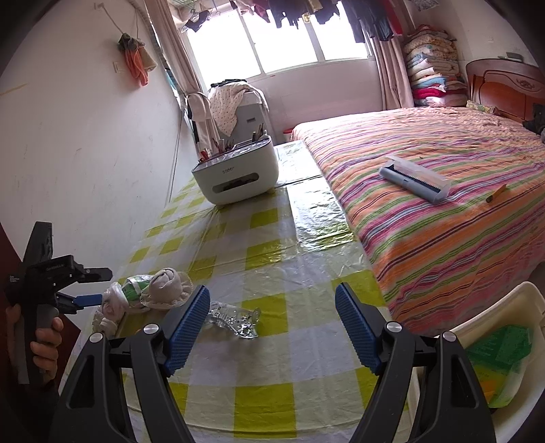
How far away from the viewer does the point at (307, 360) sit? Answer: 171 mm
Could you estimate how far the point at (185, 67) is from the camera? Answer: 1215 mm
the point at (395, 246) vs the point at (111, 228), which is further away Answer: The point at (111, 228)
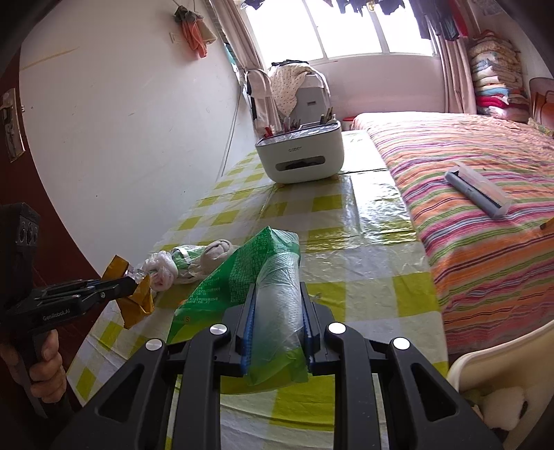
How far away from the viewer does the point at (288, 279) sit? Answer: 106 mm
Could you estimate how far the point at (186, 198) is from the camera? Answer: 894 mm
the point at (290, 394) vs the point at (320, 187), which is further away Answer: The point at (320, 187)
